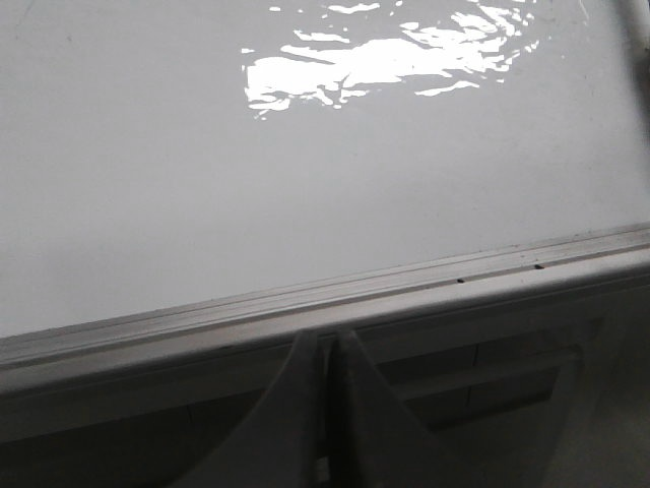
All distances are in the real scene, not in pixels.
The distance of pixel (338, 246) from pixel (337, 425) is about 9.8 centimetres.
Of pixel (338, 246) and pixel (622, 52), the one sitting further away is pixel (622, 52).
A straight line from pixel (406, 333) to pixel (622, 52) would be 15.6 centimetres long.
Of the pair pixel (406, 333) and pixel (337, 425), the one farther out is pixel (406, 333).
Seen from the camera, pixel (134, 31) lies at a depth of 19.4 centimetres.
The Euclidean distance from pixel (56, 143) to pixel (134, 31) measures 5.2 centimetres.
